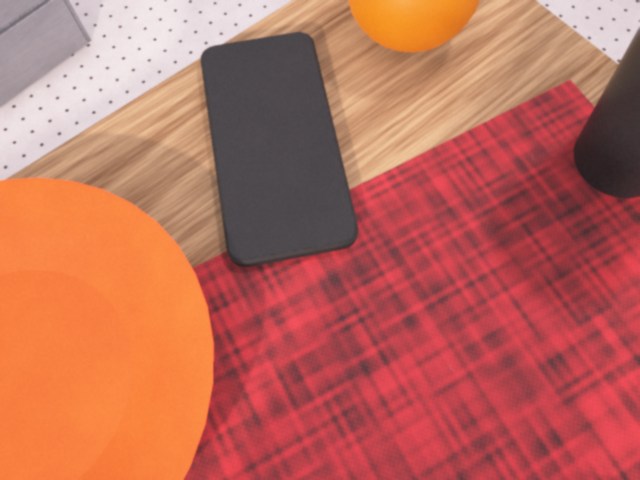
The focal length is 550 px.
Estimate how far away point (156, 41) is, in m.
1.350
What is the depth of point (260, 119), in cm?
31.1
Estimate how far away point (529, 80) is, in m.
0.329
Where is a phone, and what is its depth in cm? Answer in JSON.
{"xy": [275, 151], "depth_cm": 30.3}
